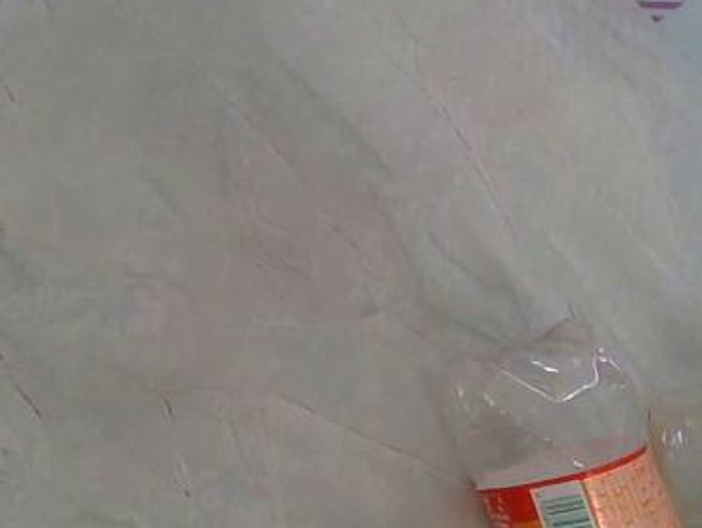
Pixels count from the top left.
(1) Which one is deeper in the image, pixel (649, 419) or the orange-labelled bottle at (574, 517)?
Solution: Pixel (649, 419).
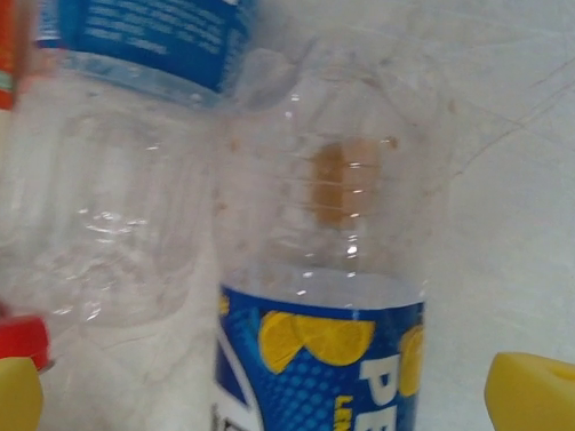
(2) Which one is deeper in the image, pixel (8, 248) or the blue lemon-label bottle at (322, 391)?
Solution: Pixel (8, 248).
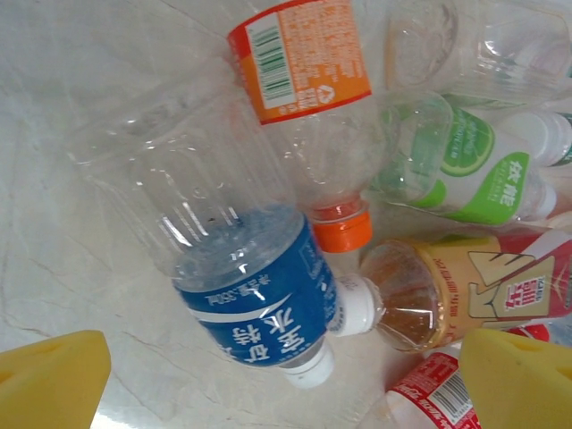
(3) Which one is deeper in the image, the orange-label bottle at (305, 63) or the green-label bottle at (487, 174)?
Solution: The green-label bottle.
